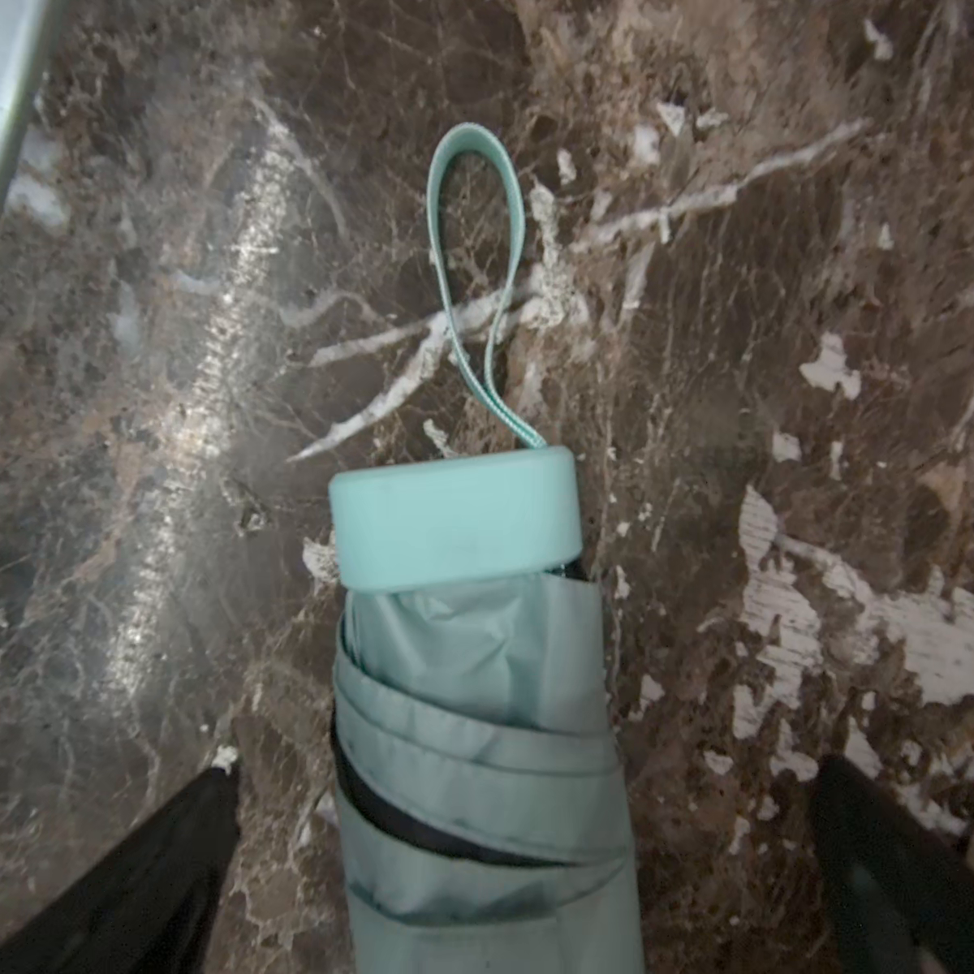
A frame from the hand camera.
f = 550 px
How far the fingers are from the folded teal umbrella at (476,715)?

20 millimeters away.

